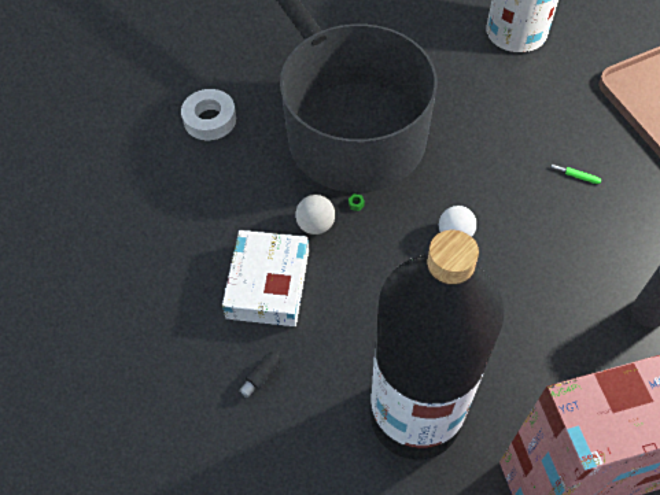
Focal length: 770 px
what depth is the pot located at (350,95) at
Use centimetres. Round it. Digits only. 95
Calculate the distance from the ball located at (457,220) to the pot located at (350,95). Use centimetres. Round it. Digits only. 24
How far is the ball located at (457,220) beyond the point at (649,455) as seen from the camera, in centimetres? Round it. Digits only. 28
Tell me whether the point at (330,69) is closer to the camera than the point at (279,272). Nope.
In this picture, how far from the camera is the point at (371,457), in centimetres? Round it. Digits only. 72
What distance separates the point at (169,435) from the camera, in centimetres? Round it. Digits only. 74
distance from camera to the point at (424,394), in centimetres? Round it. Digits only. 57
